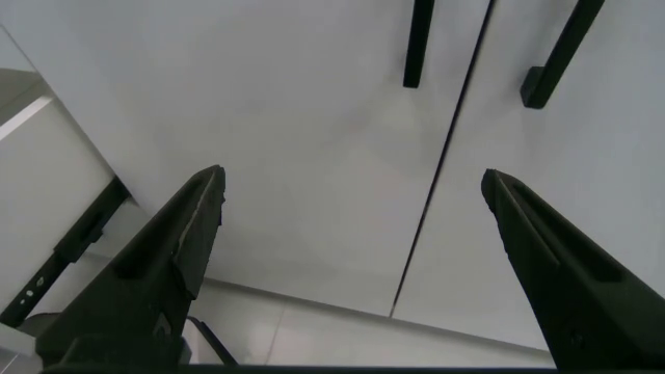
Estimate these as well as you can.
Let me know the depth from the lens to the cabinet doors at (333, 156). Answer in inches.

About 12.1 inches.

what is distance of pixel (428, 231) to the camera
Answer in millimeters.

About 354 millimeters.

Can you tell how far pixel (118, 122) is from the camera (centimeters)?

About 33.8 centimeters.

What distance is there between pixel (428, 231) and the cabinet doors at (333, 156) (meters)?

About 0.133 meters.

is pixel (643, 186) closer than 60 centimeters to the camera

Yes.

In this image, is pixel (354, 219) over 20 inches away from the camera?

No.

